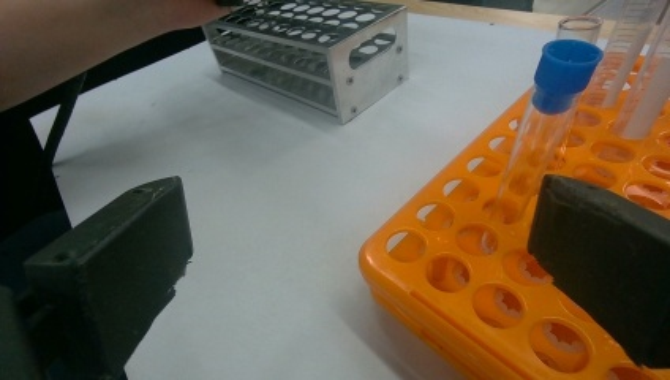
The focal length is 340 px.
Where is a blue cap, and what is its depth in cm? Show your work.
Pixel: (571, 59)
Opposite edges: (539, 62), (584, 88)
Span in pixels = sqrt((584 - 539)^2 + (88 - 62)^2) = 52 px
True span: about 1.5 cm
Distance from the camera = focal length * true span / span in pixels = 340 * 1.5 / 52 = 9.8 cm
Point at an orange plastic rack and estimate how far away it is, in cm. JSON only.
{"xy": [476, 298], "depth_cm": 13.7}
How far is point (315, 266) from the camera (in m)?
0.219
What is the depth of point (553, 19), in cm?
45.0
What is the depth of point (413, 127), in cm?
30.4
